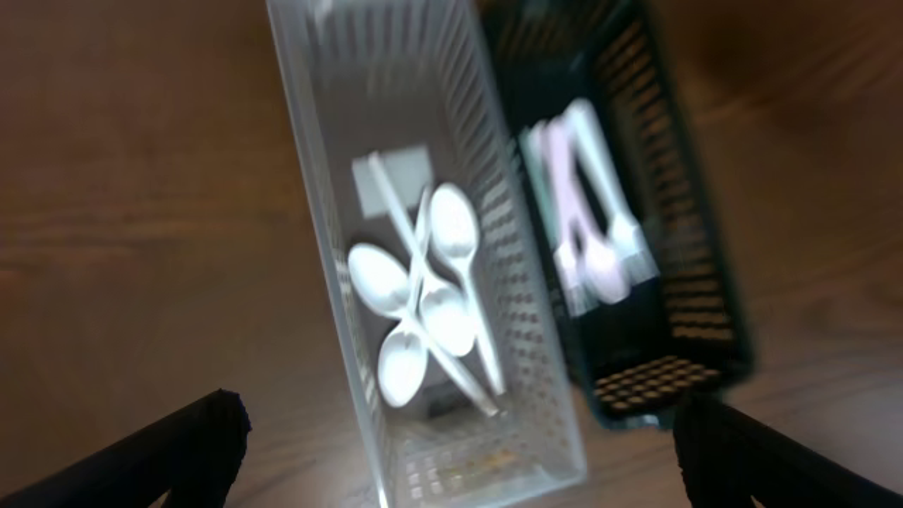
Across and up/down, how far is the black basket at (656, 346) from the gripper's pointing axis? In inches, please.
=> 7 in right, then 6 in down
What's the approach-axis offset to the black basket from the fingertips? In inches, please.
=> 9 in
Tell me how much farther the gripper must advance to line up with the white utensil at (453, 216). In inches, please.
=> 10 in
